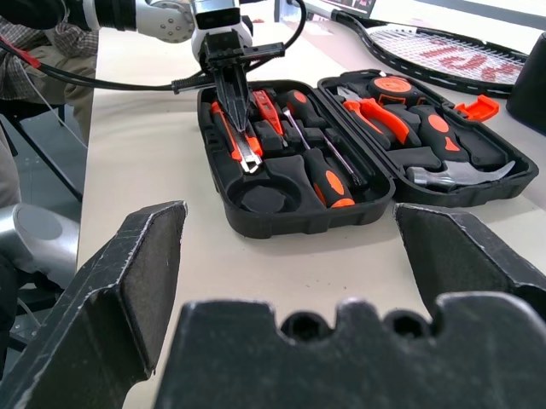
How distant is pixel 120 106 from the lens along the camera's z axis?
40.8 centimetres

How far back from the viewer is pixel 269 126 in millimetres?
340

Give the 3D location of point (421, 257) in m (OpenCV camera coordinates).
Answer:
(0.040, 0.015, 0.089)

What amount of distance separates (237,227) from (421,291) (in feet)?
0.569

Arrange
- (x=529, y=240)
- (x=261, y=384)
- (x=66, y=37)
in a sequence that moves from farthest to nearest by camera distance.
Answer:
(x=66, y=37) > (x=529, y=240) > (x=261, y=384)

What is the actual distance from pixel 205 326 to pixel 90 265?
0.029 m

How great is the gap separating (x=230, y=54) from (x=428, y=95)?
0.822 ft

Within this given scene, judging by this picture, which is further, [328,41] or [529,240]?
[328,41]

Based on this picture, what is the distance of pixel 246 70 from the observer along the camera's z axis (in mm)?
359

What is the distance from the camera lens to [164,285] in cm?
7.8

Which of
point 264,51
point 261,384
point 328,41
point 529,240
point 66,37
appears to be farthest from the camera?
point 66,37

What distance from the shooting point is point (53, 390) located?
50mm

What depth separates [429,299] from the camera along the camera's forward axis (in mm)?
84

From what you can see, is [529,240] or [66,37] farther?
[66,37]

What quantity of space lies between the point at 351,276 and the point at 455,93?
40.9 centimetres

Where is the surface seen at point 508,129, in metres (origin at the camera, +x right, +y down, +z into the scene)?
(0.300, -0.088, 0.421)

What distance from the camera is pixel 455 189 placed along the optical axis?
0.284 m

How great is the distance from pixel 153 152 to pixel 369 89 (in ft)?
0.897

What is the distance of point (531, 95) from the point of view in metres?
0.416

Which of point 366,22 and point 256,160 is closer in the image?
point 256,160

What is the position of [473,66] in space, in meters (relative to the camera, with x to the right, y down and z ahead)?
(0.352, -0.229, 0.576)

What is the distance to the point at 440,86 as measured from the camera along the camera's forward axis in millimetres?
514

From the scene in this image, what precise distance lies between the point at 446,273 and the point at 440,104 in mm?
386
